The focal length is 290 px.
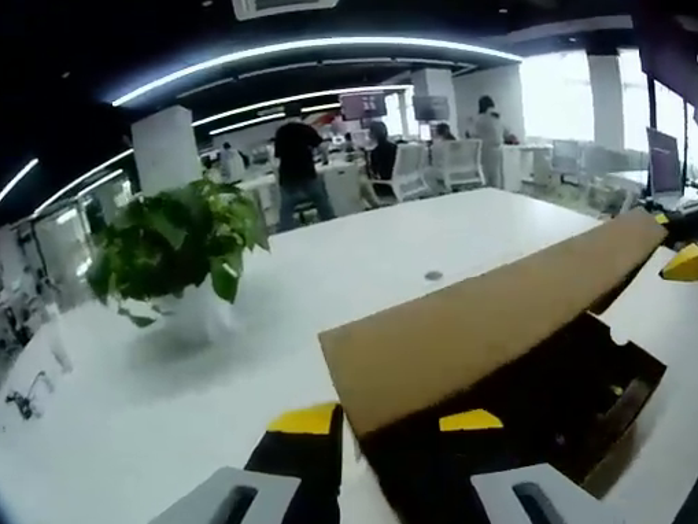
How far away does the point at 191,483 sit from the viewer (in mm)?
235

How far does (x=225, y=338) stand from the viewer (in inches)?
20.06

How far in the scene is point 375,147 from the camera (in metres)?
2.81

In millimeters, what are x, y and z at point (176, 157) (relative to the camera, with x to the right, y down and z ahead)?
(-3200, -1905, 4361)

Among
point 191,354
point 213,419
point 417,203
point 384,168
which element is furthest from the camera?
point 384,168

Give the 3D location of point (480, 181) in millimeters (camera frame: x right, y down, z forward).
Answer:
(1496, -950, 3019)

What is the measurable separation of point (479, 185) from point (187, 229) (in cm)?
328.5

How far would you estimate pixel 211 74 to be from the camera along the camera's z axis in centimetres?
368.9

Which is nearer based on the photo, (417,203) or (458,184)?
(417,203)

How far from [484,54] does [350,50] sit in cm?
269.4

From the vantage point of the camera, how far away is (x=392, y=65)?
16.625 ft

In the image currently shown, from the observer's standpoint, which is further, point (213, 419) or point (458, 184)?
point (458, 184)

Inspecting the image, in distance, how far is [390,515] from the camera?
7.52 inches

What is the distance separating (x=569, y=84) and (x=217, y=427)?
19.590 feet

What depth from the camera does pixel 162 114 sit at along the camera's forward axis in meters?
3.98

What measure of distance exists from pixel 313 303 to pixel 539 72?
19.880 feet

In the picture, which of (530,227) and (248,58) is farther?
(248,58)

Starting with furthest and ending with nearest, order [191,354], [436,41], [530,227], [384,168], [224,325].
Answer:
[436,41] > [384,168] > [530,227] > [224,325] > [191,354]

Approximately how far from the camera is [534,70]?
12.527 feet

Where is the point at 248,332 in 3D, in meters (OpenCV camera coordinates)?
(-0.192, 0.130, 0.515)

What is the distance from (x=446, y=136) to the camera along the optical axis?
10.103 ft

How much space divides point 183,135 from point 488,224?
218.68 inches

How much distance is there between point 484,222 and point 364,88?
647.2cm
